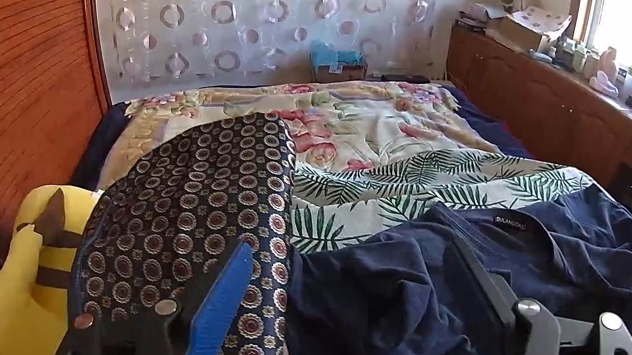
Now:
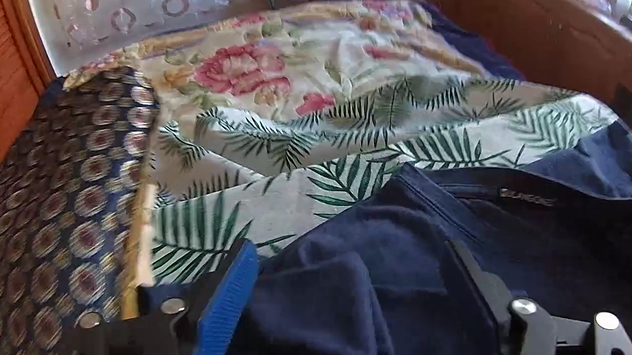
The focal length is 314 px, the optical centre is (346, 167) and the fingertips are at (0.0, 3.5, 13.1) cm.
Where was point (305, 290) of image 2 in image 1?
[390, 250]
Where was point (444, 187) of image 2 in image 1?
[463, 215]
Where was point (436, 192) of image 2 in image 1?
[457, 218]
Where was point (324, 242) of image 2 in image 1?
[393, 235]
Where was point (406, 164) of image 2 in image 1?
[439, 202]
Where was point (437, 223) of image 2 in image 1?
[458, 234]
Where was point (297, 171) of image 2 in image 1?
[371, 200]
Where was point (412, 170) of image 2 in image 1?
[442, 205]
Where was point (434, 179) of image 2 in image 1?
[456, 211]
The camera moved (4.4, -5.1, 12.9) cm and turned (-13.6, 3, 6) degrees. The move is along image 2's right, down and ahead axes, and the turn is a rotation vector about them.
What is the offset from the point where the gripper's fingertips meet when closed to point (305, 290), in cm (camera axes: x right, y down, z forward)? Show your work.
Match in image 1: (390, 250)
Lens distortion: small
Corrected for the turn = (390, 250) rotated by (13.6, -3, -6) degrees = (376, 169)
Shift in y = 169 - 290 = -121 px
Pixels from centre = 169 - 167 = 2 px
Depth = (focal length * move down - pixels from centre * move ahead) / shift = (314 * (-5.1) - 2 * 12.9) / (-121) = (-1601.4 - 25.8) / (-121) = -1627.2 / (-121) = 13.4 cm
Right of the camera ≈ -1.9 cm
Down from the camera ≈ 5.7 cm
From the fingertips = (right, down, depth) - fingertips = (-1.9, 5.7, 13.4) - (0.0, 3.5, 13.1) = (-1.9, 2.2, 0.3) cm
Would closing now pinch that exact spot? no
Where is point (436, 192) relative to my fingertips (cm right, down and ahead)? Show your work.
Match in image 1: (457, 218)
Lens distortion: small
Corrected for the turn = (457, 218) rotated by (13.6, -3, -6) degrees = (439, 132)
Shift in y = 132 - 192 = -60 px
Pixels from centre = 132 - 167 = -35 px
Depth = (focal length * move down - pixels from centre * move ahead) / shift = (314 * (-5.1) - (-35) * 12.9) / (-60) = (-1601.4 - (-451.5)) / (-60) = -1149.9 / (-60) = 19.2 cm
Right of the camera ≈ 5.7 cm
Down from the camera ≈ 1.6 cm
From the fingertips = (right, down, depth) - fingertips = (5.7, 1.6, 19.2) - (0.0, 3.5, 13.1) = (5.7, -1.9, 6.1) cm
Would closing now pinch that exact spot? no
